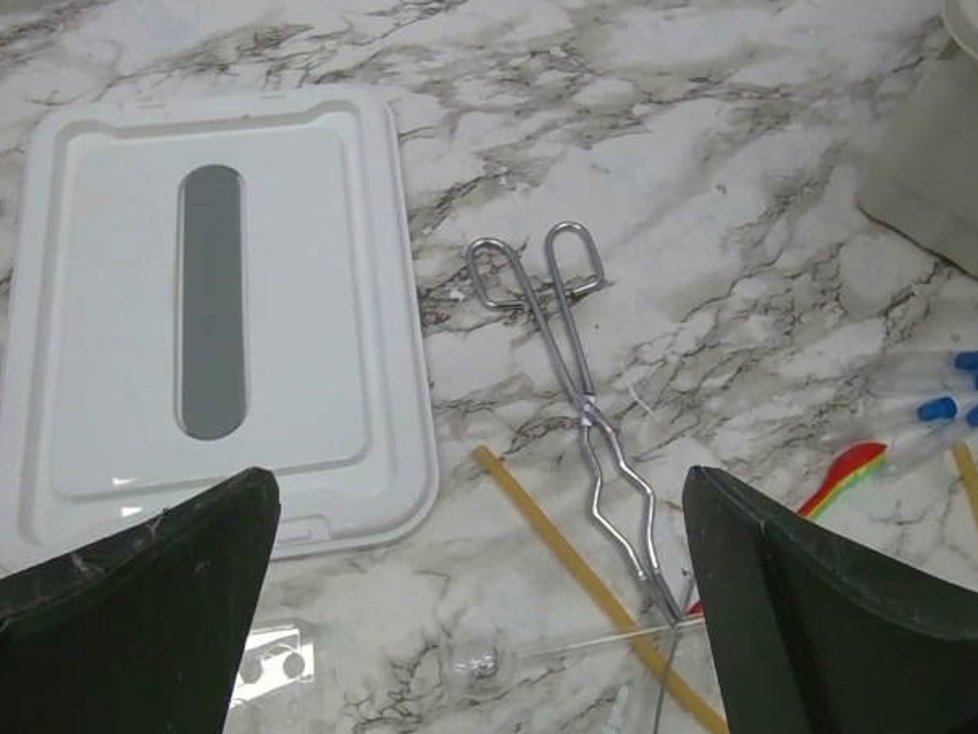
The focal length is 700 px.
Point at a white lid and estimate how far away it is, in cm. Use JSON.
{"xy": [215, 323], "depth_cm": 36.9}
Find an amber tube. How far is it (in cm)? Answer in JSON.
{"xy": [581, 568], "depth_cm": 34.5}
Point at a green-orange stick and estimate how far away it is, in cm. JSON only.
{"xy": [846, 475], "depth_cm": 36.8}
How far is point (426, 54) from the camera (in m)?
0.471
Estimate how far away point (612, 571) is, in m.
0.348
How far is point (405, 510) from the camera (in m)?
0.340
